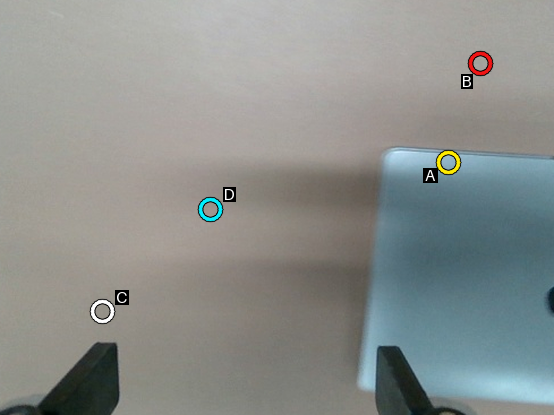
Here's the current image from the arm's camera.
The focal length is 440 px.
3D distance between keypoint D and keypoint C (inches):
5.3
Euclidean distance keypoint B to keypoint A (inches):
2.9
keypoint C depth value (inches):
14.9
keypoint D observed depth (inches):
13.8
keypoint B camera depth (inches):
12.2
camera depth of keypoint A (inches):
12.9
